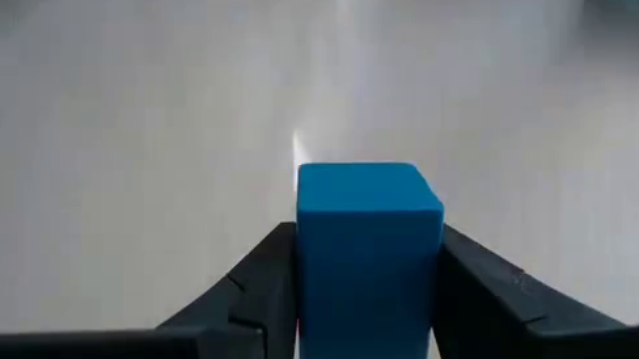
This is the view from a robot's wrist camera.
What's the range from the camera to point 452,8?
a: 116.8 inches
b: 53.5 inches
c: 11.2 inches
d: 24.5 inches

c

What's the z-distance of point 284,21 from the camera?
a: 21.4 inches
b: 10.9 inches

b

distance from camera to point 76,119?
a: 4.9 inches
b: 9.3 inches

b

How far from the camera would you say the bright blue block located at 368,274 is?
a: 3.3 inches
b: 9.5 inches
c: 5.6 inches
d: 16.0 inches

a

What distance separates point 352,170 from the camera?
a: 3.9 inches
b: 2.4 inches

a

